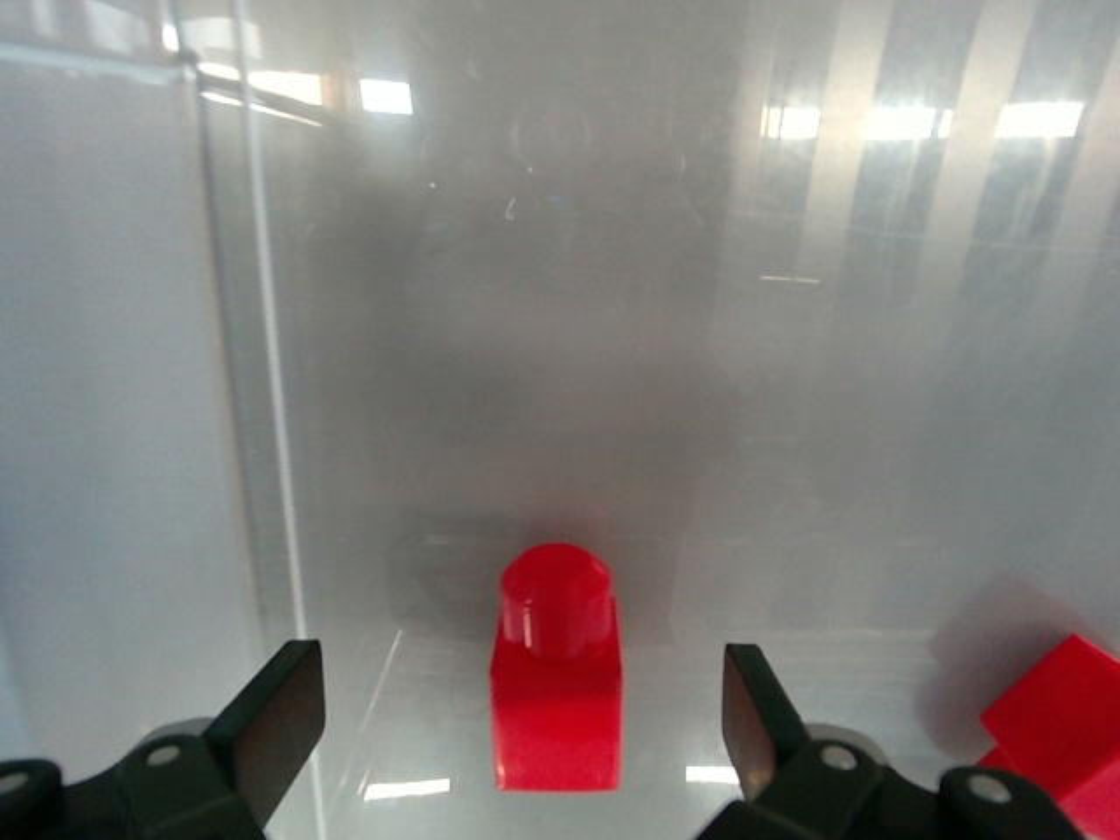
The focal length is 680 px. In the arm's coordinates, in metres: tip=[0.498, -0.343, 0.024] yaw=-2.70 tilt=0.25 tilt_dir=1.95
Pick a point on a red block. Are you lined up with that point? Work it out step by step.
Red block: at (555, 674)
Going straight down, the gripper lands at: (522, 683)
Error right in the image ≈ 0.008 m
Error up in the image ≈ 0.007 m
Image right, in the arm's axes = (cos(yaw), sin(yaw)) = (cos(-2.70), sin(-2.70)) = (-0.904, -0.427)
Image up, in the arm's axes = (-sin(yaw), cos(yaw)) = (0.427, -0.904)
Move = error right * image right + error up * image up = 0.008 * (-0.904, -0.427) + 0.007 * (0.427, -0.904) = (-0.004, -0.010) m
Target = tip + move = (0.498, -0.343) + (-0.004, -0.010) = (0.494, -0.353) m
Distance to move = sqrt((-0.004)^2 + (-0.010)^2) = 0.011 m
Lined up (within 0.02 m)? 0.011 < 0.02, so yes
